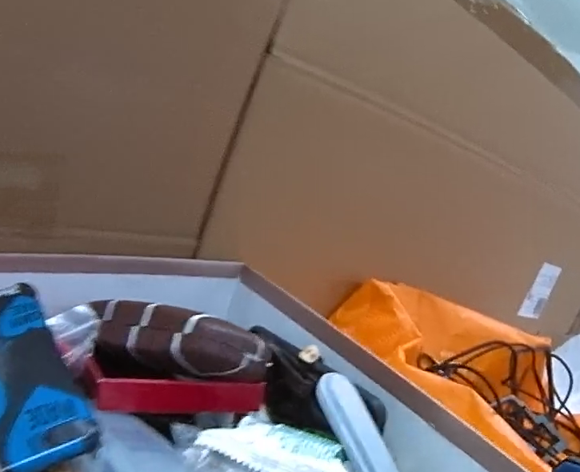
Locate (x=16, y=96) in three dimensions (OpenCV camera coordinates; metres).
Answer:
(-0.171, -0.095, 0.346)

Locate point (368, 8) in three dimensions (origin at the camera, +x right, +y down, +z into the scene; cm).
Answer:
(6.5, -20.0, 49.3)

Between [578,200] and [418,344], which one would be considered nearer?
[418,344]

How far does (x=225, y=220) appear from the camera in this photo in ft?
1.606

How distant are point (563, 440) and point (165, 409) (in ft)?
1.583

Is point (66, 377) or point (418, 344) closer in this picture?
point (66, 377)

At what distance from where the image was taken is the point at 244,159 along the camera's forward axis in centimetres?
47.8

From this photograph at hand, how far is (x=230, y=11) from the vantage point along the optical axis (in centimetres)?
41.9

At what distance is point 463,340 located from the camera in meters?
0.671

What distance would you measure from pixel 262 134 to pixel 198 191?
6.9 cm

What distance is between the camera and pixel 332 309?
23.54 inches

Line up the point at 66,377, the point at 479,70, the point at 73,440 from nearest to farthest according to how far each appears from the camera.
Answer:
1. the point at 73,440
2. the point at 66,377
3. the point at 479,70

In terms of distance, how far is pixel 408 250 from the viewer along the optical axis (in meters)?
0.636

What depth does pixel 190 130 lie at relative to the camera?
0.438 metres

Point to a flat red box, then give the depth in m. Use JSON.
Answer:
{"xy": [178, 393], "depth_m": 0.327}

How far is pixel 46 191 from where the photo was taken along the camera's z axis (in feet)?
1.260

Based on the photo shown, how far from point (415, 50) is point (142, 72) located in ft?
0.878

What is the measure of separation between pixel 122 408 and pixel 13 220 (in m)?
0.156
